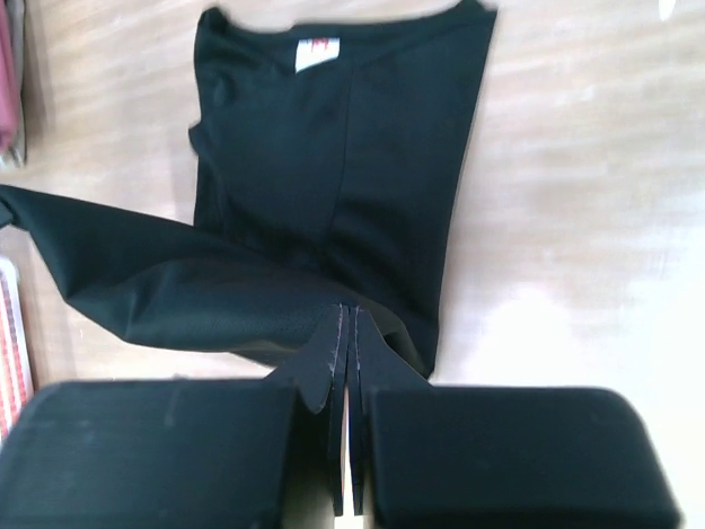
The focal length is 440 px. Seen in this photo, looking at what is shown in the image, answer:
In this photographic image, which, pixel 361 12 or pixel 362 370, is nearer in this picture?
pixel 362 370

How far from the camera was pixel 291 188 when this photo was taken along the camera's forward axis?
0.33 meters

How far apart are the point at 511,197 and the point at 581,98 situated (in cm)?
6.5

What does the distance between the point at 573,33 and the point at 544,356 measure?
0.612 ft

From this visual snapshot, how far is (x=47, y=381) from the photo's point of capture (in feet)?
1.67

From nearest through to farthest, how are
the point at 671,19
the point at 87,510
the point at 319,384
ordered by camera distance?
the point at 87,510
the point at 319,384
the point at 671,19

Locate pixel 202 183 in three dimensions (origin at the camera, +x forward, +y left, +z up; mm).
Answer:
(368, 125, 68)

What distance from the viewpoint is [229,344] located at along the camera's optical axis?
20.1 cm

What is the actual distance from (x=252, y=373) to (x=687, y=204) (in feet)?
1.05

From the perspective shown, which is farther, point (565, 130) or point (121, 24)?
point (121, 24)

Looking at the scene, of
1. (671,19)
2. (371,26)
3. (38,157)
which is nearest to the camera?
(671,19)

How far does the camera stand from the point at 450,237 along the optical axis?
0.932 feet

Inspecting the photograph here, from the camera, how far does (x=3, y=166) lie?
1.566ft

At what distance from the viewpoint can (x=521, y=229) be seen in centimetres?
26.4

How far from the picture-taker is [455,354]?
29.0 centimetres

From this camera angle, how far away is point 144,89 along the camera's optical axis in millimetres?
391

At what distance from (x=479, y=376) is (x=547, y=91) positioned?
0.18 metres

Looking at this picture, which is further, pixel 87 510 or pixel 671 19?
pixel 671 19

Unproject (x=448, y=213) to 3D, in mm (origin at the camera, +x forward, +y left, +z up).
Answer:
(281, -61, 32)

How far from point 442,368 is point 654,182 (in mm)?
165

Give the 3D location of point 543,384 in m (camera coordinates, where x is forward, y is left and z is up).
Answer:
(0.268, -0.117, -0.073)

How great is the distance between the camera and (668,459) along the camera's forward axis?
0.24m

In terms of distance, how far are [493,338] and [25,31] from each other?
54.7 cm
